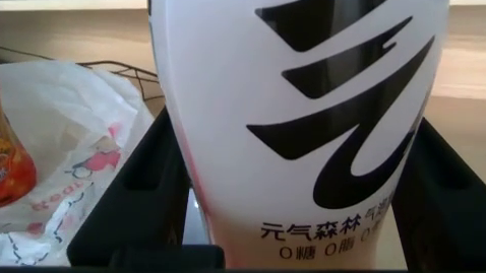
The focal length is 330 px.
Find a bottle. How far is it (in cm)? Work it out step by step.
Location: (295, 172)
Edge pixels: (165, 95), (428, 95)
Apparent span = 428 − 165 = 263 px
Actual span ≈ 5.8 cm
Distance = focal length × actual span ÷ apparent span = 330 × 5.8 ÷ 263 = 7.3 cm
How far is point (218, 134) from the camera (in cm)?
6.9
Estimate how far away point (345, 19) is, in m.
0.058
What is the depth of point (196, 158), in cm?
7.6
